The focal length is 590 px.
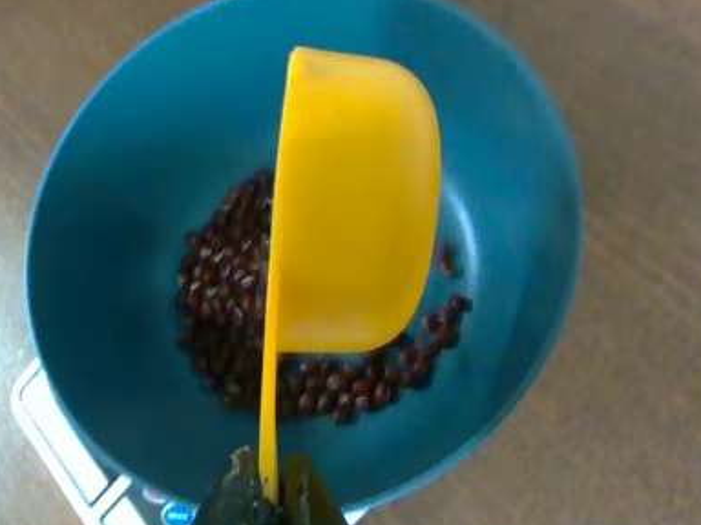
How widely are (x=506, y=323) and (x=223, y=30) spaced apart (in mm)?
138

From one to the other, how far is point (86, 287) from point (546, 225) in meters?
0.152

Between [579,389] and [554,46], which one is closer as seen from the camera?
[579,389]

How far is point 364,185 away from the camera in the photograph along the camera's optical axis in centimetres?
10.9

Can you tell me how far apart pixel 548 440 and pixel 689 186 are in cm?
12.0

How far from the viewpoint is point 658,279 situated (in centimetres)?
25.2

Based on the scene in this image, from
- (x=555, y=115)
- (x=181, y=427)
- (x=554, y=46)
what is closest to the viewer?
(x=555, y=115)

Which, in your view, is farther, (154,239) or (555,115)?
(154,239)

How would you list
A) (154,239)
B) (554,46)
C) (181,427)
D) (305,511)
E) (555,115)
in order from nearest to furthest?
(305,511)
(555,115)
(181,427)
(154,239)
(554,46)

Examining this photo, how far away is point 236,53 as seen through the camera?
0.214 meters

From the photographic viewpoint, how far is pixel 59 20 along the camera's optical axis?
13.99 inches

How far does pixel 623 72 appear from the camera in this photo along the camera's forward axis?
0.281 meters

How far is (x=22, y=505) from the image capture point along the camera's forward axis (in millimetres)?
265

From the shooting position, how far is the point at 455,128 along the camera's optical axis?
212mm

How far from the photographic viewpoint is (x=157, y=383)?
0.205 metres

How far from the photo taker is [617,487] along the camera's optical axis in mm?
232

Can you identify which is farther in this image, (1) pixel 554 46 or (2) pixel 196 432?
(1) pixel 554 46

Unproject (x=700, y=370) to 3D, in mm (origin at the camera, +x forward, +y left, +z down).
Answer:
(239, -130, 41)

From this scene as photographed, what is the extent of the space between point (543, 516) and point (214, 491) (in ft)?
0.629

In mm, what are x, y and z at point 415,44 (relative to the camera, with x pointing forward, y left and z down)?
(198, -20, -72)

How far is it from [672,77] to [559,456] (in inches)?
6.75

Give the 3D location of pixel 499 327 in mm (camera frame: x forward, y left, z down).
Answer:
(194, -46, 20)

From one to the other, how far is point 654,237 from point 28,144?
1.074 ft
